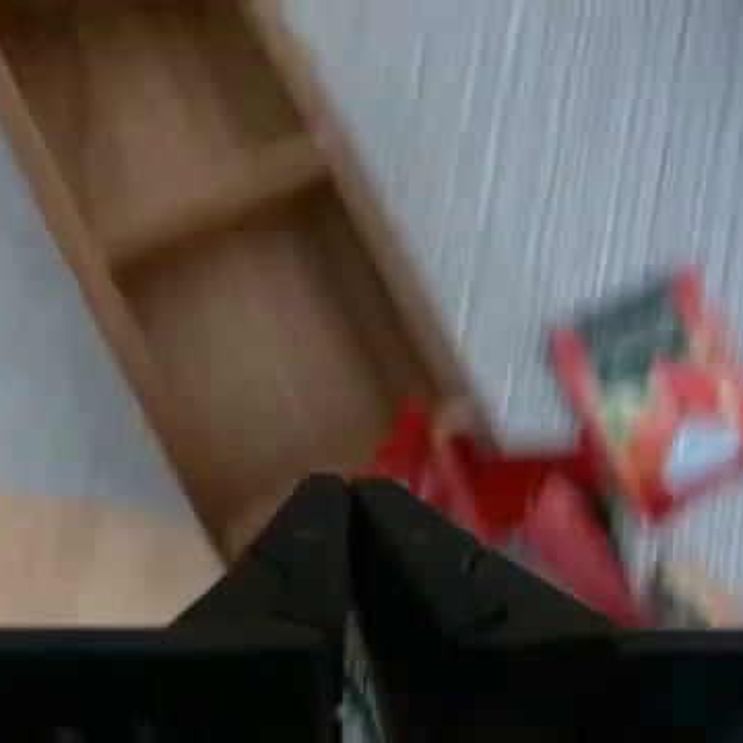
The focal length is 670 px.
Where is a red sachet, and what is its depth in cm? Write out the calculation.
Position in the image: (677, 422)
Endpoints: (616, 302), (711, 485)
Apparent span = √((711 − 616)² + (485 − 302)²) = 206 px
True span ≈ 7.2 cm
Distance from the camera = focal length × true span / apparent span = 670 × 7.2 / 206 = 23.4 cm
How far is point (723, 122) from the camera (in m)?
0.250
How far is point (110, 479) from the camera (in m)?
0.202
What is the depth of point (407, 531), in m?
0.080
